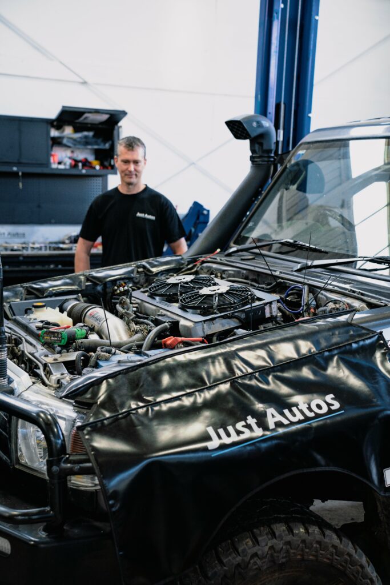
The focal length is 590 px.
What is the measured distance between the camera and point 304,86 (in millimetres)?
5020

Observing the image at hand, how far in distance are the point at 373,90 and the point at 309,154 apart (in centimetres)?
836

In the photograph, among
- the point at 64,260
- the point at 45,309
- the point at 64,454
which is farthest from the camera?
the point at 64,260

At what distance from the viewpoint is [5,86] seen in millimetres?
7996

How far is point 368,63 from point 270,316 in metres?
9.62

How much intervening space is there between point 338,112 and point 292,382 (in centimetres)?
982

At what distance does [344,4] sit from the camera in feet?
33.6

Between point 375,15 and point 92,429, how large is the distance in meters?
11.1

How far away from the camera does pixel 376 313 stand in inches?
81.6

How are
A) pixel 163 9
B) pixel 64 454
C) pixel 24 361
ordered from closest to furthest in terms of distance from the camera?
pixel 64 454
pixel 24 361
pixel 163 9

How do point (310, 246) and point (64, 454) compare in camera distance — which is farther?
point (310, 246)

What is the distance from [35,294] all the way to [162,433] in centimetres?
186

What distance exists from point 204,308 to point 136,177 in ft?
7.43

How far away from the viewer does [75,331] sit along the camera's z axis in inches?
90.7

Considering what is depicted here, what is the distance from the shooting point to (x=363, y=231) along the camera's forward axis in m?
2.78

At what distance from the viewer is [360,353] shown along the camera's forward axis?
1.85 metres

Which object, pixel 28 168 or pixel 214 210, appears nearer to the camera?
pixel 28 168

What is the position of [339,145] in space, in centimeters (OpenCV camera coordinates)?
(79, -81, 321)

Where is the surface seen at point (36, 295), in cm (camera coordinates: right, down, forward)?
(-85, 2, 314)

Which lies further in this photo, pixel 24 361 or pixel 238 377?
pixel 24 361

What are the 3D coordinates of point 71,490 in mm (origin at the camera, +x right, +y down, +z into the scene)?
(-338, 542, 1604)

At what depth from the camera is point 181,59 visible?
921 centimetres

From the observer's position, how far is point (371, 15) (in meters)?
10.5
